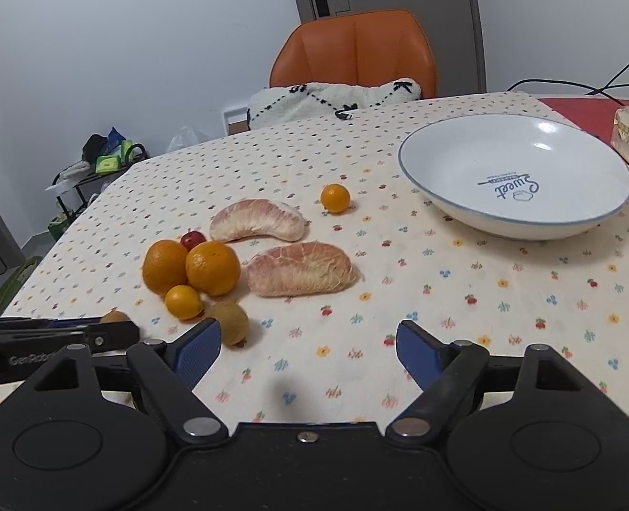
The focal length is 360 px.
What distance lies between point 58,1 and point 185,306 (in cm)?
223.0

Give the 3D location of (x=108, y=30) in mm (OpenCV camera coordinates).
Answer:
(-1107, -1196, 1394)

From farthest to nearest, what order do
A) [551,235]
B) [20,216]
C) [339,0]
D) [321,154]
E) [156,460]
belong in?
[20,216], [339,0], [321,154], [551,235], [156,460]

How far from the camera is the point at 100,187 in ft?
5.904

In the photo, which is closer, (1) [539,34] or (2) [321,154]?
(2) [321,154]

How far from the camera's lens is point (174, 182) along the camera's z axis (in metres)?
0.461

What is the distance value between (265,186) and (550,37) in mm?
1237

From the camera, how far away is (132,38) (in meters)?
1.441

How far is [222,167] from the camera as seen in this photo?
0.461 metres

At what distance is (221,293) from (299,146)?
0.281m

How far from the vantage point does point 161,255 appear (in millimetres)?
245

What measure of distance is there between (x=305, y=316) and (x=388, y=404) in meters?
0.081

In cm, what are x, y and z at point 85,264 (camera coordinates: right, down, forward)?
(-25.2, 1.2, 33.6)

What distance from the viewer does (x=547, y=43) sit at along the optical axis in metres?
0.916

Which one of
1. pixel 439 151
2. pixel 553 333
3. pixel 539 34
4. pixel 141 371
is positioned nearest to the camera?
pixel 141 371

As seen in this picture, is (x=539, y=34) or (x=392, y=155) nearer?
(x=392, y=155)

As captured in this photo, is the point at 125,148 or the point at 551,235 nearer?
the point at 551,235

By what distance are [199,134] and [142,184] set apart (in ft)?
4.110

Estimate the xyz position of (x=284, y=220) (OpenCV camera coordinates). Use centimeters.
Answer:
(-2.5, -2.9, 29.2)

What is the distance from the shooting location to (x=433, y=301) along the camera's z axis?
209 mm

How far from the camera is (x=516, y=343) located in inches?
6.68

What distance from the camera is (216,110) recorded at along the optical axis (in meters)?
1.716

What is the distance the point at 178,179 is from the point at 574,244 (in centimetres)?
47.1
